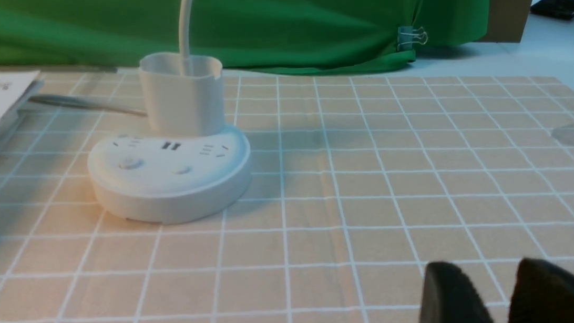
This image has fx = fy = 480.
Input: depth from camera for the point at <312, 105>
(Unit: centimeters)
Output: The depth is 55.0 cm.
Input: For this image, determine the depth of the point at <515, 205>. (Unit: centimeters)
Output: 39.7 cm from the camera.
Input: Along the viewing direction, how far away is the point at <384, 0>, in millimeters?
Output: About 601 mm.
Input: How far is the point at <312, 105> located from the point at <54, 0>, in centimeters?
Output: It's about 33.2 cm.
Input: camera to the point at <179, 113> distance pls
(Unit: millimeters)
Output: Around 413 mm.
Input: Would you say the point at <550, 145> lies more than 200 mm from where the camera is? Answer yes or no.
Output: yes
